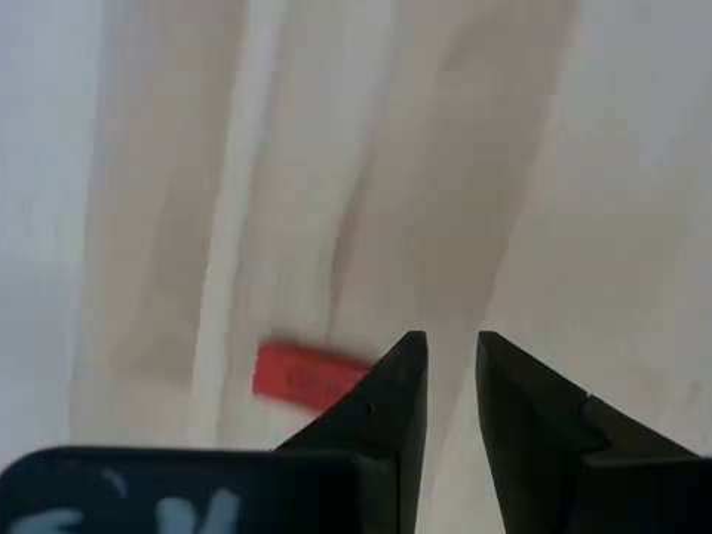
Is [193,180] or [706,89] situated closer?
[706,89]

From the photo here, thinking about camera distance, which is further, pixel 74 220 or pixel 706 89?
pixel 74 220

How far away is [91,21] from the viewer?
0.508 feet

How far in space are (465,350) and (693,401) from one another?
0.069 metres

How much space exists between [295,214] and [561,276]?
8.2cm

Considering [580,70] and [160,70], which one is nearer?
[580,70]

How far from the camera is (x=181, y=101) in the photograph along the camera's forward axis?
0.153m

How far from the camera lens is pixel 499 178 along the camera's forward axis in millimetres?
136

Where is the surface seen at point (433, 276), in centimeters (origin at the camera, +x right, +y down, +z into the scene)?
(2.4, 0.3, 14.5)

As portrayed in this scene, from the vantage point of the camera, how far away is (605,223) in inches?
5.15

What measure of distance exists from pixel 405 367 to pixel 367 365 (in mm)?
72

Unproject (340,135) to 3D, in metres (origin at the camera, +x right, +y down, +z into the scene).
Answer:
(-0.004, -0.039, 0.144)

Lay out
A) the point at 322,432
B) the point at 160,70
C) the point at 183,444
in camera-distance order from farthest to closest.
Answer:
the point at 183,444
the point at 160,70
the point at 322,432

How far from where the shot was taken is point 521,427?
0.235 feet

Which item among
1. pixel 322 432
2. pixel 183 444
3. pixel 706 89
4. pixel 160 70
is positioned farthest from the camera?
pixel 183 444

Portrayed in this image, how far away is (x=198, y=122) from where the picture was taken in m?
0.153

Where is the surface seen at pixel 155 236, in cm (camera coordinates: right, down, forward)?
(-6.5, -1.0, 16.3)

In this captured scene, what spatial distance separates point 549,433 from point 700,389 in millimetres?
106

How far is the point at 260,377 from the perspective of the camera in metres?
0.163

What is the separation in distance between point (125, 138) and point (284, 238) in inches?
2.38

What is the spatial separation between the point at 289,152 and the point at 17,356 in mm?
128

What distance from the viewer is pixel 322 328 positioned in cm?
15.5

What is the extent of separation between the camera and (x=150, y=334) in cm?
17.0
